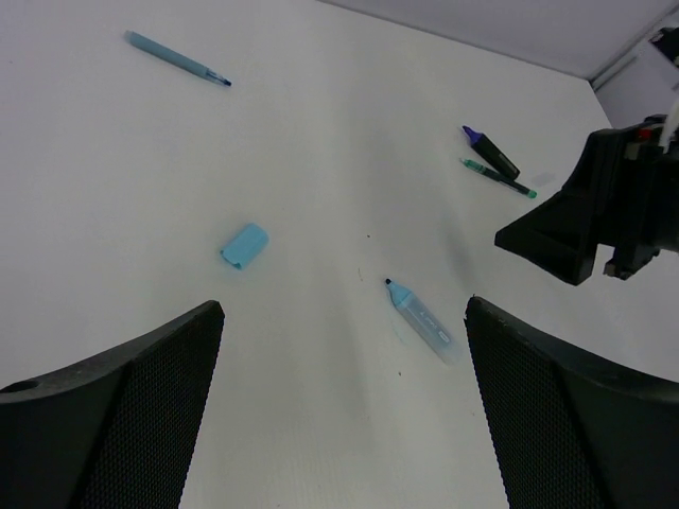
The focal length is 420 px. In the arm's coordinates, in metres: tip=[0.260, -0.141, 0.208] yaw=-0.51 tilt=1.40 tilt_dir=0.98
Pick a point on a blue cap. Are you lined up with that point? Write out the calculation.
Blue cap: at (250, 241)
Where the gripper would land if it went straight down: (236, 400)
Error right in the image ~ -0.007 m (measured parallel to the ground, though from here the point appears right of the landing spot)
Error up in the image ~ 0.125 m
Image right, in the arm's axes = (cos(yaw), sin(yaw)) = (cos(-0.51), sin(-0.51)) = (0.873, -0.488)
Image up, in the arm's axes = (-sin(yaw), cos(yaw)) = (0.488, 0.873)
Move = error right * image right + error up * image up = -0.007 * (0.873, -0.488) + 0.125 * (0.488, 0.873) = (0.055, 0.113) m
Target = tip + move = (0.260, -0.141) + (0.055, 0.113) = (0.315, -0.028) m
Distance to move = sqrt(0.055**2 + 0.113**2) = 0.126 m
Lined up (within 0.02 m)? 0.126 >= 0.02, so no
